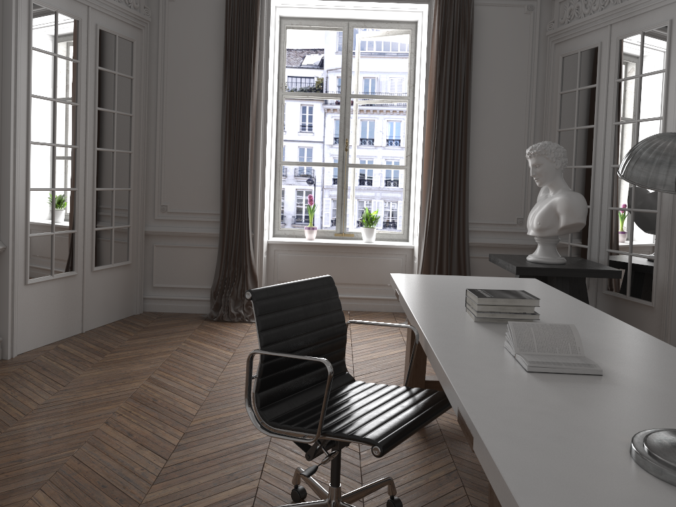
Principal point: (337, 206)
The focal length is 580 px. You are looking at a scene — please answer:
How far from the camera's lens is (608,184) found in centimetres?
461

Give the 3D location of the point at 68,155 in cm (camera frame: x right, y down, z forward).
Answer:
(-209, -39, 453)

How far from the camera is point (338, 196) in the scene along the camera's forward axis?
622cm

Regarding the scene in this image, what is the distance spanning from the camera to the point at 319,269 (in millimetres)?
5940

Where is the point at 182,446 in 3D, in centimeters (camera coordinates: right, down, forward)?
(-75, 116, 282)

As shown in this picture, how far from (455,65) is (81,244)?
3.60 m

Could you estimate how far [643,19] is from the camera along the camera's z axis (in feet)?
14.2

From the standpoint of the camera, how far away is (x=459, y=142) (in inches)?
213

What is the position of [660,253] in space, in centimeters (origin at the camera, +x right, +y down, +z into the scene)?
(228, 33, 412)

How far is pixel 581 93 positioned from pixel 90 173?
4.16m

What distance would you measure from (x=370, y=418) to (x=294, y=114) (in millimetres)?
7483

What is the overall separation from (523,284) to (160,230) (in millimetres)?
3509

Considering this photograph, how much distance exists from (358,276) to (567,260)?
2101mm

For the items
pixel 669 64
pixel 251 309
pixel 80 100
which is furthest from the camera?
pixel 251 309

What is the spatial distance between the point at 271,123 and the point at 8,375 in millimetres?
3220

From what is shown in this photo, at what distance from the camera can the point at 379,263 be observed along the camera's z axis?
5936mm

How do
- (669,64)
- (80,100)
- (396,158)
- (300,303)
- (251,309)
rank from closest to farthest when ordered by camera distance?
1. (300,303)
2. (669,64)
3. (80,100)
4. (251,309)
5. (396,158)

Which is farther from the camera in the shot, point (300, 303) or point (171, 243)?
point (171, 243)

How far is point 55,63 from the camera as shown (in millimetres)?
4340

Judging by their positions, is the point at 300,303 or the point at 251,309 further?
the point at 251,309

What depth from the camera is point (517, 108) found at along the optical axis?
5.52 m

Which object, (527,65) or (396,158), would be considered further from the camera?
(396,158)

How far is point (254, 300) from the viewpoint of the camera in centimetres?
198
